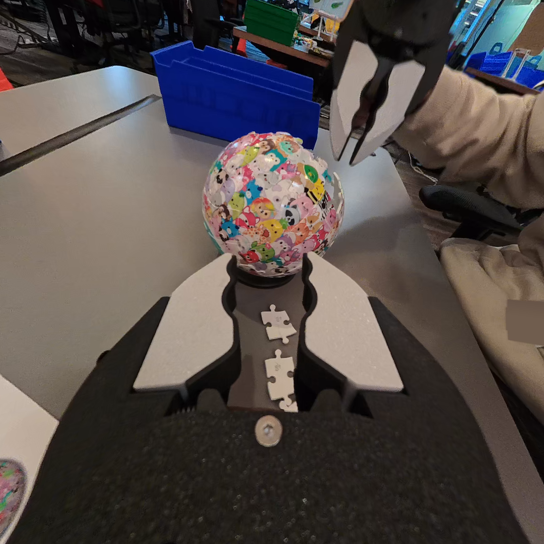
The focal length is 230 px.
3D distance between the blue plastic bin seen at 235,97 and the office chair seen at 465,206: 18.8 inches
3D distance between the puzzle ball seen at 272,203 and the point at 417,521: 6.0 inches
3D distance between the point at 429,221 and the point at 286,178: 85.1 inches
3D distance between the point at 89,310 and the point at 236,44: 100.6 inches
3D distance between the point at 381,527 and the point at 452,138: 15.8 inches
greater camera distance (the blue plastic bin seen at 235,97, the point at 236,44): The point at 236,44
